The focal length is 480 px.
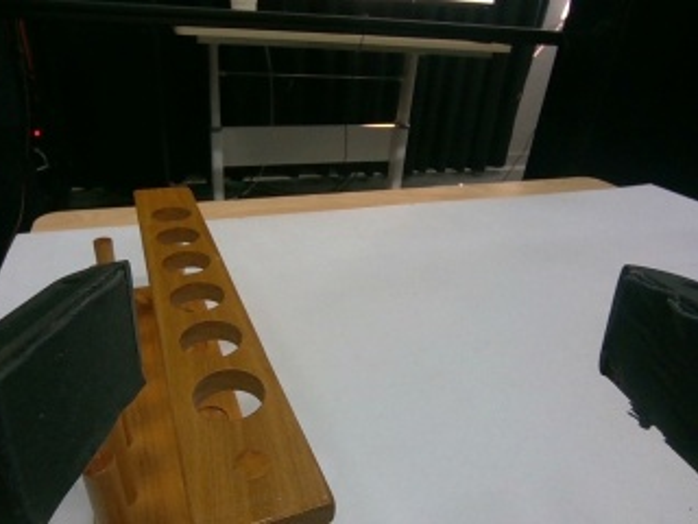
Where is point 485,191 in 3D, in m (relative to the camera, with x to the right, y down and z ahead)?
(0.191, -0.100, 0.678)

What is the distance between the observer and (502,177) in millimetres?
2687

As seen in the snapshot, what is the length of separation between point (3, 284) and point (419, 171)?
241.0 centimetres

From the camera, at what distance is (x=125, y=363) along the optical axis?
0.078m

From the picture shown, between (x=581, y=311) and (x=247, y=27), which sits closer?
(x=581, y=311)

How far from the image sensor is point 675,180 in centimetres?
127.6

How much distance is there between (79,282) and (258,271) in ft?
1.022

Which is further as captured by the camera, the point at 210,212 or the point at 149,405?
the point at 210,212

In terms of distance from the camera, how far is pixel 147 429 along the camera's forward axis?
0.712 ft

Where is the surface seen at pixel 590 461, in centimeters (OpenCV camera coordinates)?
(12.4, 10.3, 24.9)

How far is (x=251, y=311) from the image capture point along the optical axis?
0.336m

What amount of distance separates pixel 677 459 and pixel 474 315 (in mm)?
145

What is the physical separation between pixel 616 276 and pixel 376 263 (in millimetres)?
219

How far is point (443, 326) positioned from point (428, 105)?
226.6 cm

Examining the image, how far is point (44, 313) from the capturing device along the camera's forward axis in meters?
0.065

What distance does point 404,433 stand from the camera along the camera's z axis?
25.2 cm

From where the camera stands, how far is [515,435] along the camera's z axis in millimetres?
259

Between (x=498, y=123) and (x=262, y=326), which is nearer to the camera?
(x=262, y=326)

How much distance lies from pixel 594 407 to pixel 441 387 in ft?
0.294

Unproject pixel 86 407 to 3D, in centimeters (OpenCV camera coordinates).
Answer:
(-3.9, 2.2, 6.8)

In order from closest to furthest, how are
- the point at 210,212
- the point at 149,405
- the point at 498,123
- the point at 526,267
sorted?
the point at 149,405, the point at 526,267, the point at 210,212, the point at 498,123

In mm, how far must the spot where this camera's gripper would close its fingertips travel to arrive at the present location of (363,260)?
305

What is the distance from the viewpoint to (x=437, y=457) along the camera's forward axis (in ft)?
0.788

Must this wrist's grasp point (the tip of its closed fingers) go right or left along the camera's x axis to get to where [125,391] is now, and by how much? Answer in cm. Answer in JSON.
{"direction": "left", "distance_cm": 4.2}

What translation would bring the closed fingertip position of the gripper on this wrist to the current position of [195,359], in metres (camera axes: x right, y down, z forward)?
(-0.057, 0.026, 0.047)

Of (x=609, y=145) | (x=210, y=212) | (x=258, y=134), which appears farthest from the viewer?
(x=258, y=134)

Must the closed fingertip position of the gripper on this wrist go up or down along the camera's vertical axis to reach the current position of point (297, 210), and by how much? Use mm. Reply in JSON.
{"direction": "up", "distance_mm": 67}
